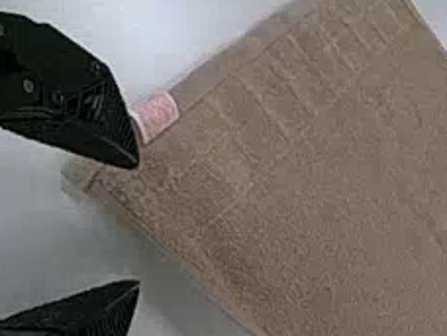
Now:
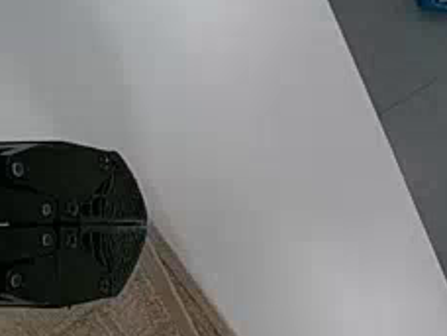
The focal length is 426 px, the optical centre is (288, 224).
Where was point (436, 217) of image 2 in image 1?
hidden
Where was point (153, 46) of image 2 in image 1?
out of view
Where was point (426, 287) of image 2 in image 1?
out of view
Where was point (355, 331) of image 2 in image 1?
out of view
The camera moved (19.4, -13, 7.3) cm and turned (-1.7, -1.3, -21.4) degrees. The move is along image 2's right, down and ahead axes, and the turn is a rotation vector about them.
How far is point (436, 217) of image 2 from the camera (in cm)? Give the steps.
Match in image 1: hidden, so can't triangulate
Depth by eye ≈ 161.2 cm
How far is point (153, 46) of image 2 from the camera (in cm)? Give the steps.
Match in image 1: out of view, so can't triangulate
Depth by eye ≈ 25.8 cm
